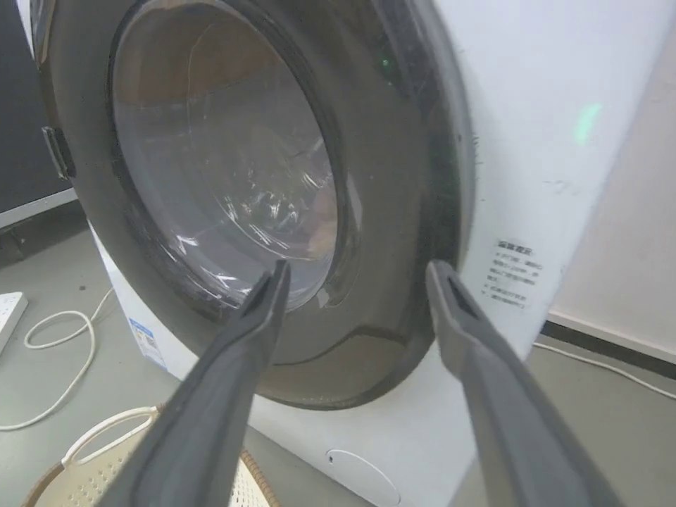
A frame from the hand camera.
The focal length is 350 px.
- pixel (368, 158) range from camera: 203 millimetres
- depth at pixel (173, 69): 343 millimetres
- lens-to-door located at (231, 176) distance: 395 millimetres
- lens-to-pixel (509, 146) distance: 190 millimetres
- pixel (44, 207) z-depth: 988 millimetres
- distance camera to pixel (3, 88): 826 millimetres
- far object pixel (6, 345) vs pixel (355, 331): pixel (6, 345)
